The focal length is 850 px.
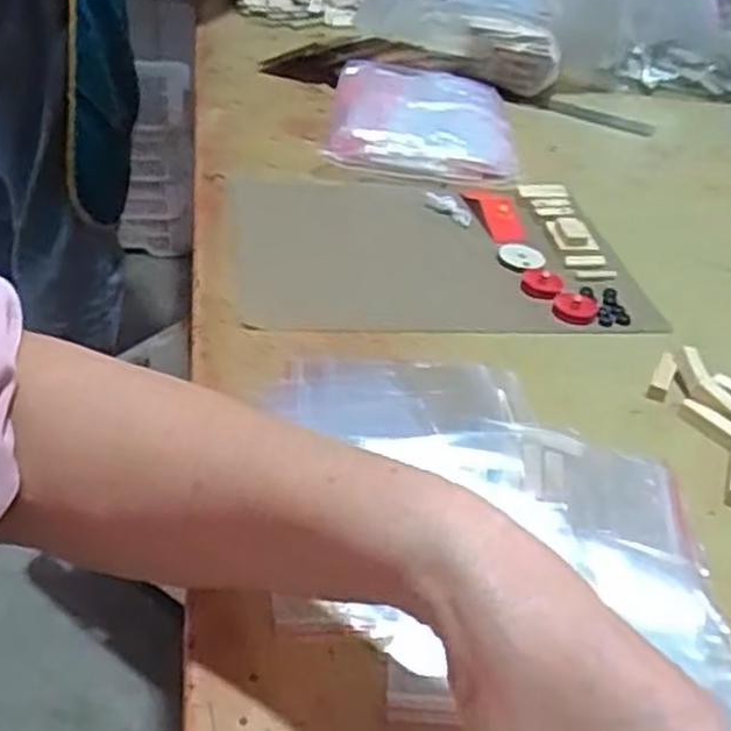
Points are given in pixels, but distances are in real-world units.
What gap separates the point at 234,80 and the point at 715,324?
599 mm

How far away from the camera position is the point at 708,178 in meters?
0.832

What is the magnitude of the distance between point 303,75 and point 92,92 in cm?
30.5

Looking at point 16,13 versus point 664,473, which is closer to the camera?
point 664,473

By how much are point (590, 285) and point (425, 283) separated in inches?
5.50

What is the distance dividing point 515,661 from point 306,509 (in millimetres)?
81

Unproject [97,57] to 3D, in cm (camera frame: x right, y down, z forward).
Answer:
(-34.3, -39.4, 107.5)

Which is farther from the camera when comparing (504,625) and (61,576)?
(61,576)

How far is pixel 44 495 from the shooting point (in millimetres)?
331

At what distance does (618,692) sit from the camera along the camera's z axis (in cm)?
23.4

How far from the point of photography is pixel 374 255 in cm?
72.9

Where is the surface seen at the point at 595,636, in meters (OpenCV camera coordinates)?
(0.065, 0.077, 0.242)

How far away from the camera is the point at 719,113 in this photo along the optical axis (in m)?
1.030

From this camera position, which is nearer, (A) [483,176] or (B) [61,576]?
(A) [483,176]

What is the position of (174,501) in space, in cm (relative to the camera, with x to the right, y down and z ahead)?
(-6.9, 4.9, 30.5)

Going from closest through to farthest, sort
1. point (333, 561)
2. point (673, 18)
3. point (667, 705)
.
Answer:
point (667, 705) → point (333, 561) → point (673, 18)

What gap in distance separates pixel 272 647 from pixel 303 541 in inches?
3.71

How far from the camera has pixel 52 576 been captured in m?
1.324

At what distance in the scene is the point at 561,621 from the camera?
0.795 feet

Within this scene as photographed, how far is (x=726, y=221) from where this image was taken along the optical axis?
76.9cm

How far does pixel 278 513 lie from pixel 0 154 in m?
0.944

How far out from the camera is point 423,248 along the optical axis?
70.8 centimetres

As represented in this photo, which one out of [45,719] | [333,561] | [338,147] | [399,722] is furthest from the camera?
[45,719]
